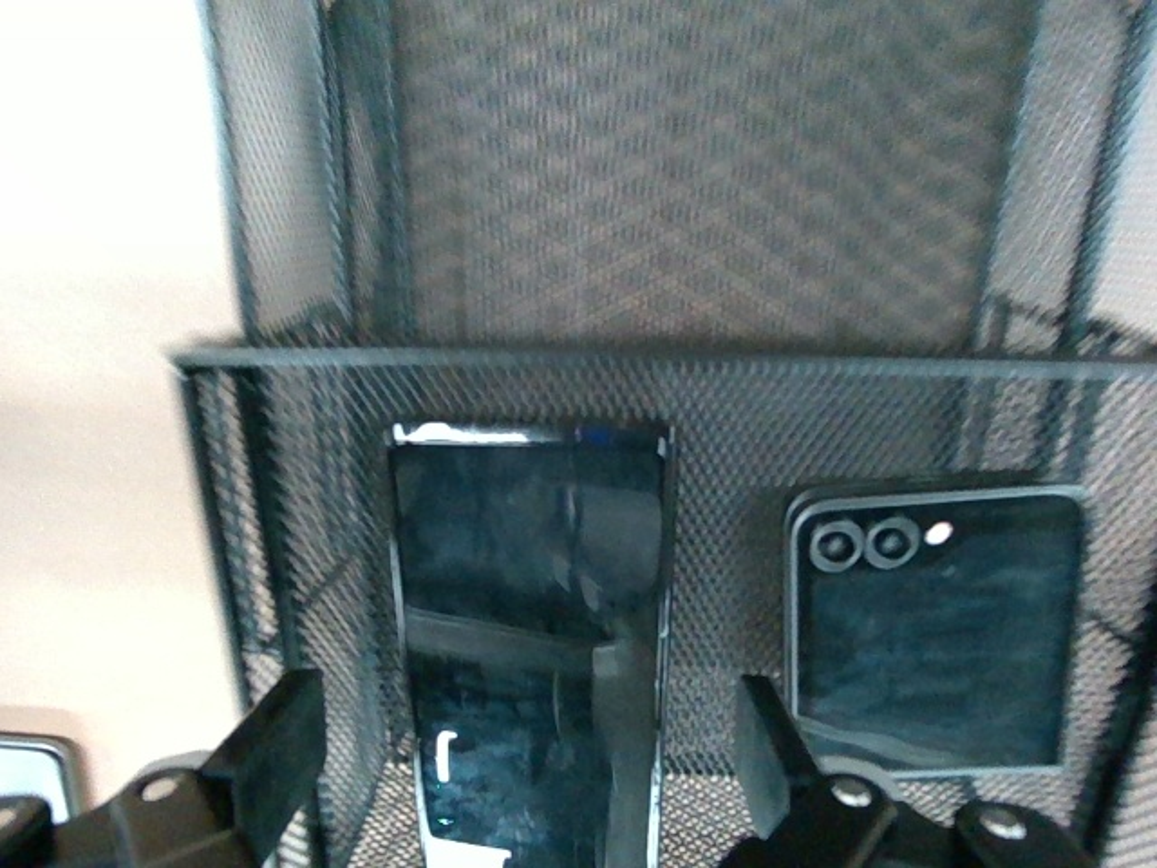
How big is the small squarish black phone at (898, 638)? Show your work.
Physical size ≈ 7.8 cm
Opposite edges: (785, 638), (1074, 638)
Apparent size = 1074 - 785 = 289 px
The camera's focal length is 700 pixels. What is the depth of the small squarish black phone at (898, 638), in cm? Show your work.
Distance = focal length * physical size / apparent size = 700 * 7.8 / 289 = 18.9 cm
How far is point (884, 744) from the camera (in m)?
0.196
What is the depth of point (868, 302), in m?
0.285
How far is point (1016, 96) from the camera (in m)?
0.260
